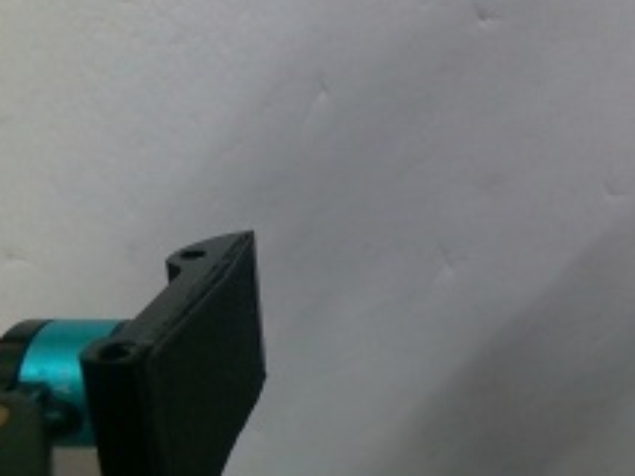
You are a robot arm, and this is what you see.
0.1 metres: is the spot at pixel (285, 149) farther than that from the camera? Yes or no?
Yes
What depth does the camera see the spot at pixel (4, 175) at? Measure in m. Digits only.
0.176
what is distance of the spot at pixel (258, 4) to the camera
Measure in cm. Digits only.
14.7
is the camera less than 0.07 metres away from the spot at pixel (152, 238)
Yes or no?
No
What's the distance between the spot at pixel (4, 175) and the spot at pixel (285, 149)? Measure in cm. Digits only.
7.6
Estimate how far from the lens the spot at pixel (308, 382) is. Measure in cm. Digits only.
15.4
